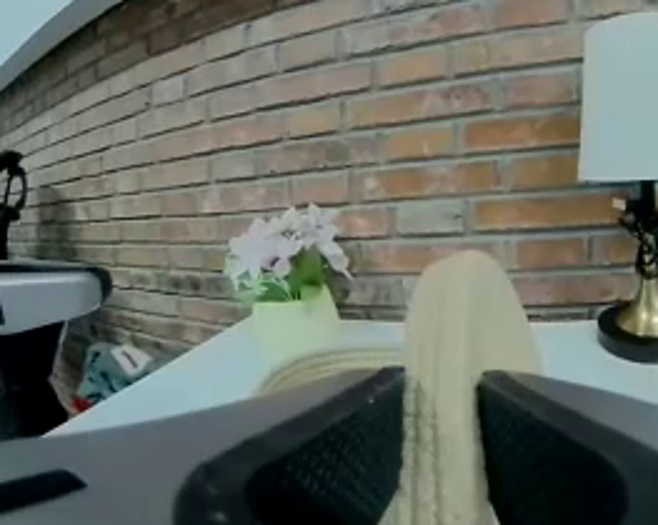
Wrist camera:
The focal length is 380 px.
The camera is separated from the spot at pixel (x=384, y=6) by 19.5 inches.
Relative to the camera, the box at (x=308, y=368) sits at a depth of 14.2 inches.
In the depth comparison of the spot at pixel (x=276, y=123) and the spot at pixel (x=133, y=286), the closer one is the spot at pixel (x=276, y=123).
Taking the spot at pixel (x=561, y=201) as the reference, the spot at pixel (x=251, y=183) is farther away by 10.4 inches.
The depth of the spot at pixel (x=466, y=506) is 4.0 inches.
